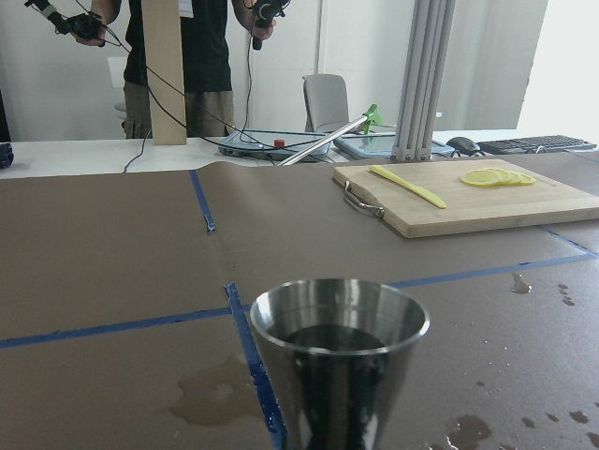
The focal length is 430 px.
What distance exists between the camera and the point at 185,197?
59.4 centimetres

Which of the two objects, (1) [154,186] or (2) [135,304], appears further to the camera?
(1) [154,186]

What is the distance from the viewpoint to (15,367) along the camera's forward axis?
0.294 metres

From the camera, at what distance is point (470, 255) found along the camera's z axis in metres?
0.473

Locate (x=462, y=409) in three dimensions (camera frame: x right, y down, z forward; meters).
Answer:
(0.104, 0.117, 0.278)

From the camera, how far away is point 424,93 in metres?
0.747

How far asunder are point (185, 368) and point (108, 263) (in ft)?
0.579

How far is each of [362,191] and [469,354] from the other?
12.50 inches

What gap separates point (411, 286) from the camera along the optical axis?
1.344 feet

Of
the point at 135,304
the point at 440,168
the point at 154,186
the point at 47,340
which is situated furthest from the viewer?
the point at 440,168

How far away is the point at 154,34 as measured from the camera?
1.140m

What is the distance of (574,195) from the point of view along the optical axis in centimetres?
61.6

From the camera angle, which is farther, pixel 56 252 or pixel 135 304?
pixel 56 252

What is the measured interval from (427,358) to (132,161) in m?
0.965

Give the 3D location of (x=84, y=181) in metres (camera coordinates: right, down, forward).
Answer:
(-0.315, -0.066, 0.636)

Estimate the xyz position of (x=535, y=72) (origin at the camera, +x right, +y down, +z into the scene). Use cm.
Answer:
(127.0, -82.8, 232.9)

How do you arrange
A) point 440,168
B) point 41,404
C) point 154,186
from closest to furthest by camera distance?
1. point 41,404
2. point 154,186
3. point 440,168

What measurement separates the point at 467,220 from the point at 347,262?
0.557ft

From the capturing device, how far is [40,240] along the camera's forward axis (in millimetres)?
463

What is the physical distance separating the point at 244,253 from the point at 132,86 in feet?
4.204

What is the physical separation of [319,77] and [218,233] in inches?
70.84

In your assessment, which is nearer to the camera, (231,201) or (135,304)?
(135,304)

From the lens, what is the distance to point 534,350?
13.11 inches
